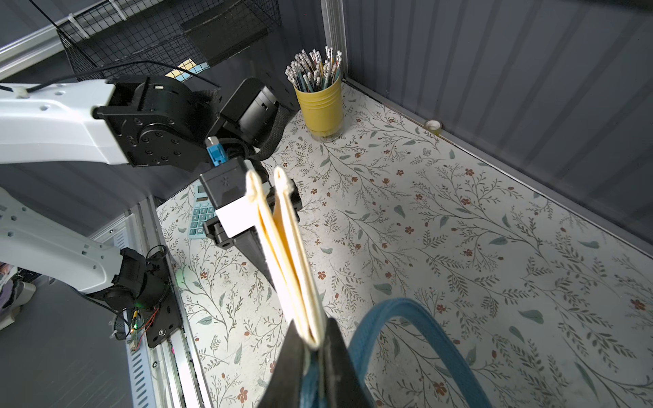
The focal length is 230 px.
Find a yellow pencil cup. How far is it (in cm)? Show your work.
Pixel: (320, 104)
Edge pixels: (304, 117), (342, 105)
Size in pixels = √((342 - 304)² + (117 - 105)²) = 40 px
Real size ≈ 10.1 cm
Distance from the camera = focal length × real size / size in pixels = 230 × 10.1 / 40 = 58.1 cm
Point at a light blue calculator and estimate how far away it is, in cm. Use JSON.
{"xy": [202, 207], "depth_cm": 59.5}
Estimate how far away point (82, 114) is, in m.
0.184
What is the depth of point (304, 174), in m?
0.609
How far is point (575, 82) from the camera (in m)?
0.368
